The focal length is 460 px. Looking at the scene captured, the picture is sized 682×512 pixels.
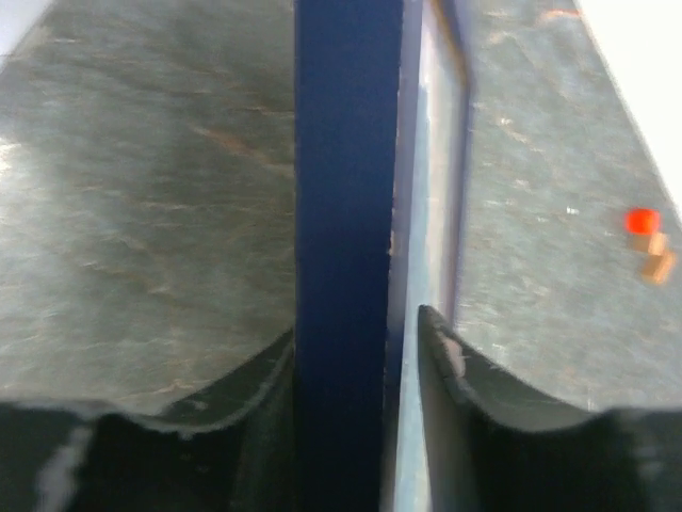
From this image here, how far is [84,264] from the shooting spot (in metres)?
0.27

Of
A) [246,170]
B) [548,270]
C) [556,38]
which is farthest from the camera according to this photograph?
[548,270]

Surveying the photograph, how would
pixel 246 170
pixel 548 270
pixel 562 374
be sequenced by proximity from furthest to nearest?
pixel 562 374 → pixel 548 270 → pixel 246 170

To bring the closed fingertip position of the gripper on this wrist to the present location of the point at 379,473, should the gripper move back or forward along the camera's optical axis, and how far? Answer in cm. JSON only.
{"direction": "back", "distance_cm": 5.1}

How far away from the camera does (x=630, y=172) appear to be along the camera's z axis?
0.56 meters

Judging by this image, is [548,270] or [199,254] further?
[548,270]

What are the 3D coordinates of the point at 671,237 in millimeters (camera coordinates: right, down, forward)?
(507, -29, 666)

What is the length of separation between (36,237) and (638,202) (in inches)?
25.95

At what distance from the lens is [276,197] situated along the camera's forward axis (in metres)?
0.32

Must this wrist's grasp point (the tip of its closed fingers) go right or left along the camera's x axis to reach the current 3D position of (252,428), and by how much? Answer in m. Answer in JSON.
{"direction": "left", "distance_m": 0.022}

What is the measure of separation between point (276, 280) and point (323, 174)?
0.825 ft

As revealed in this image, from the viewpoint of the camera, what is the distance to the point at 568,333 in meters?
0.56

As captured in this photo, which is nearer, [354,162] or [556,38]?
[354,162]

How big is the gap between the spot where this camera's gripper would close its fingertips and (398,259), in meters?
0.06

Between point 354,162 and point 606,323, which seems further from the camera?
point 606,323

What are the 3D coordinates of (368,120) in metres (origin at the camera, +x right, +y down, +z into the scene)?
(0.005, -0.026, 0.087)

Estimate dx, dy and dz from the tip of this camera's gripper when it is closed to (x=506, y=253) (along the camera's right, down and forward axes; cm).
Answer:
(16.3, -2.2, 31.7)

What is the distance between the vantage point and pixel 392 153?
0.09 meters

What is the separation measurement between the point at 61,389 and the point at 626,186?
625 millimetres

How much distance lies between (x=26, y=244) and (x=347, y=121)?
9.40 inches

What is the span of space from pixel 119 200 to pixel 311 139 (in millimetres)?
221

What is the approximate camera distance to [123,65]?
26.0 centimetres

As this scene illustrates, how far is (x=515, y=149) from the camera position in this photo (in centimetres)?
44.0

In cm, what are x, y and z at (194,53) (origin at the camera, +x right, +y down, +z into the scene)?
(-8.6, -11.9, 27.7)

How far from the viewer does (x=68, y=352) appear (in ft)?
0.91

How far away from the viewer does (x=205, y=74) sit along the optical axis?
283mm

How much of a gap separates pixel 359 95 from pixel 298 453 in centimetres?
7.6
